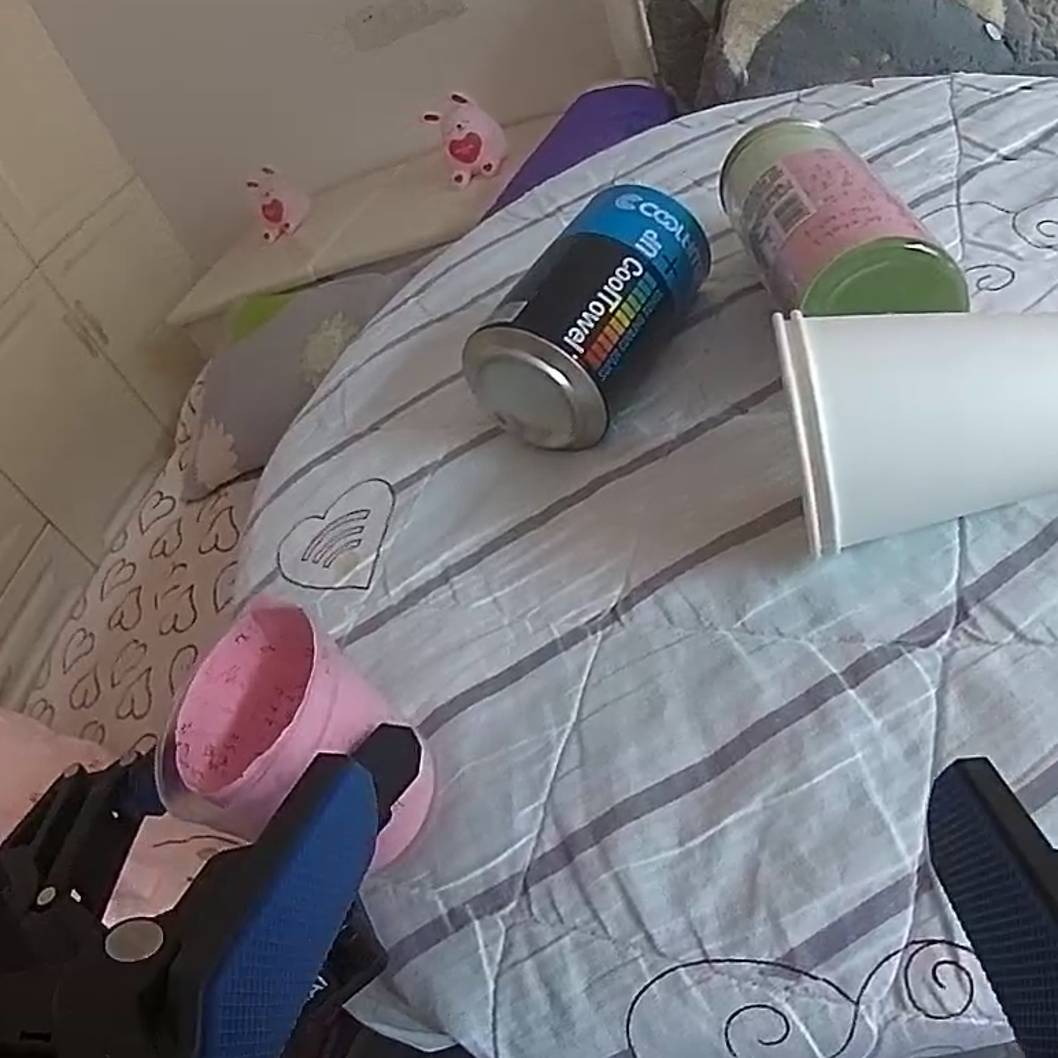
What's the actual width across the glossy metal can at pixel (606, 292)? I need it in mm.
Approximately 60 millimetres
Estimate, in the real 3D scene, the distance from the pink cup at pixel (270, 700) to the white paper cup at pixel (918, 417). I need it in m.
Approximately 0.206 metres
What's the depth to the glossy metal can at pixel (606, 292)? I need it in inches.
Approximately 12.5 inches
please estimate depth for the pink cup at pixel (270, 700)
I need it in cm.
Approximately 24.0 centimetres
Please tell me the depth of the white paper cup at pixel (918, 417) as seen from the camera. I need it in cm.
Approximately 21.4 centimetres
